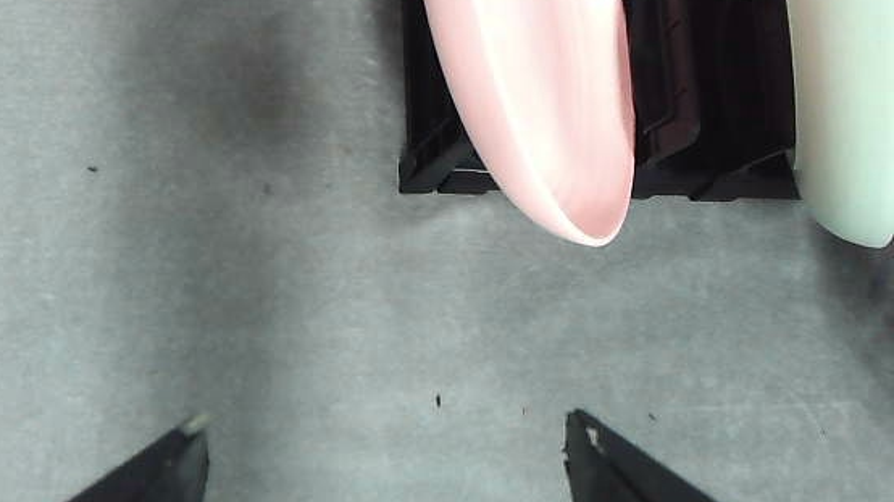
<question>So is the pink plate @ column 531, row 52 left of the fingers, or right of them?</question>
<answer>right</answer>
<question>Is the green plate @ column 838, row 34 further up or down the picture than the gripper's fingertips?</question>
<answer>up</answer>
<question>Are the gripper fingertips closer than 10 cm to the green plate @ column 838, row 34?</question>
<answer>no</answer>
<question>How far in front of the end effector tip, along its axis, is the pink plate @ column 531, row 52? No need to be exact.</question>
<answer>9 in</answer>
